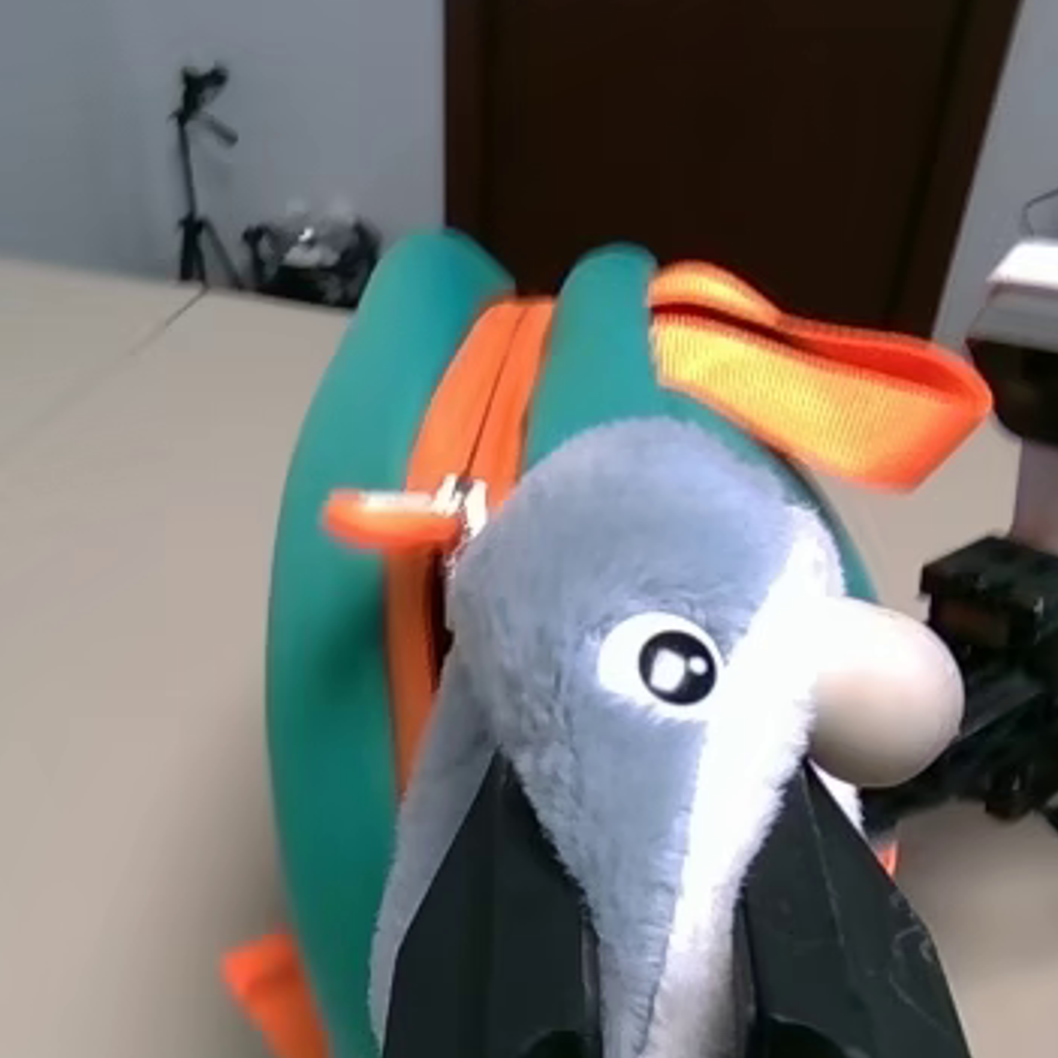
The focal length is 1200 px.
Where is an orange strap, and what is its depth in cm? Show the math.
Location: (869, 408)
Opposite edges: (652, 328), (962, 438)
Apparent size = √((962 - 652)² + (438 - 328)²) = 329 px
Physical size ≈ 6.6 cm
Distance from the camera = focal length · physical size / apparent size = 1200 · 6.6 / 329 = 24.1 cm
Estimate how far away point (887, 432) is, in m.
0.24
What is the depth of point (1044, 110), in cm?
196.4
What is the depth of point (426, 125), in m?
2.31
